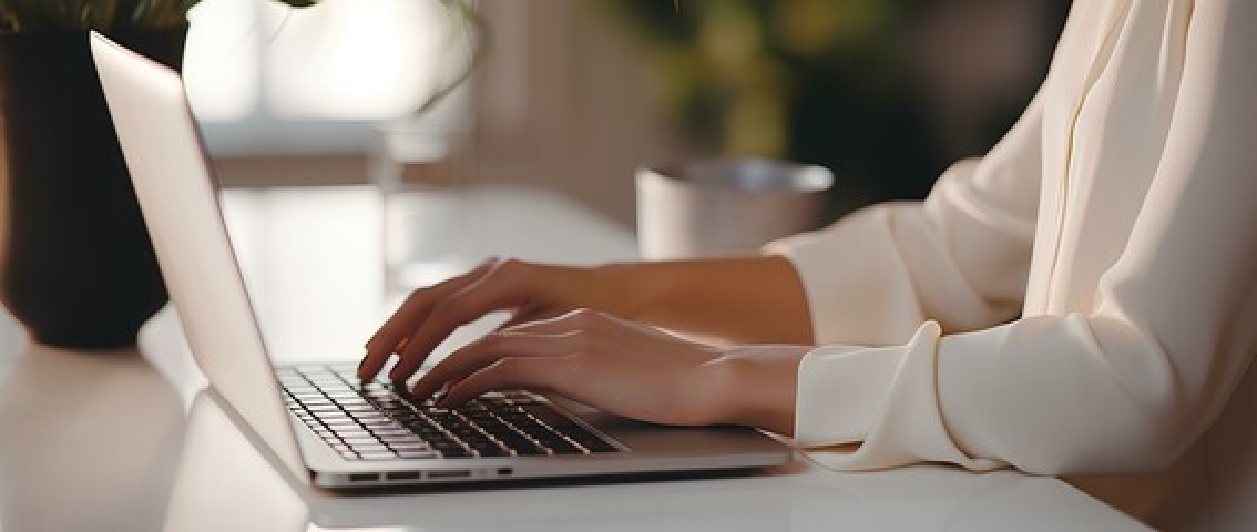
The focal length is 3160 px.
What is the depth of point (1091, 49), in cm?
147.7
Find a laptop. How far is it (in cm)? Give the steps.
Pixel: (331, 400)
Opposite edges: (92, 47), (763, 466)
Size in the image = √((763 − 92)² + (466 − 47)²) = 791 px
Physical size ≈ 32.4 cm
Distance from the camera = focal length × physical size / size in the image = 3160 × 32.4 / 791 = 129.4 cm
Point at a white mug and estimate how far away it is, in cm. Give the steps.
Pixel: (726, 205)
Opposite edges: (637, 216), (830, 189)
Size in the image = √((830 − 637)² + (216 − 189)²) = 195 px
Physical size ≈ 11.1 cm
Distance from the camera = focal length × physical size / size in the image = 3160 × 11.1 / 195 = 179.9 cm
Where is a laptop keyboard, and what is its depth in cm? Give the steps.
Pixel: (428, 424)
Opposite edges: (287, 402), (615, 446)
Size in the image = √((615 − 287)² + (446 − 402)²) = 331 px
Physical size ≈ 13.8 cm
Distance from the camera = focal length × physical size / size in the image = 3160 × 13.8 / 331 = 131.7 cm
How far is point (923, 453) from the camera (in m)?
1.295
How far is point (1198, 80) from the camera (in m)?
1.306
